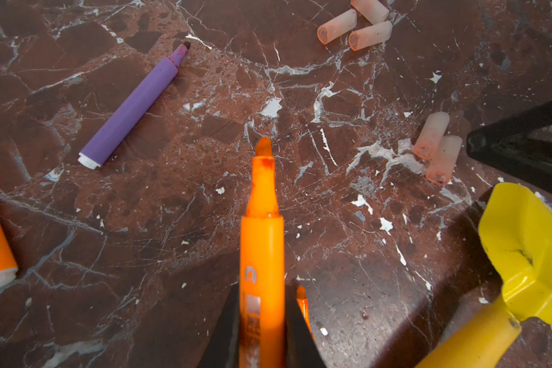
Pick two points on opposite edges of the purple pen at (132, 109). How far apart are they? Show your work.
Physical size ≈ 12.1 cm
Edge pixels: (84, 165), (189, 45)
Apparent size = √((189 − 84)² + (165 − 45)²) = 159 px
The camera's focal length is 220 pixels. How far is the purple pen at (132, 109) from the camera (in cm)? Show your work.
Distance = focal length × physical size ÷ apparent size = 220 × 12.1 ÷ 159 = 16.7 cm
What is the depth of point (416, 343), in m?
0.149
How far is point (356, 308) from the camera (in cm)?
15.3
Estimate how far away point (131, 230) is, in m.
0.159
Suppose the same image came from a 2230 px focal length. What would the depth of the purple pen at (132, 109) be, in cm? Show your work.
Distance = focal length × physical size ÷ apparent size = 2230 × 12.1 ÷ 159 = 169.7 cm
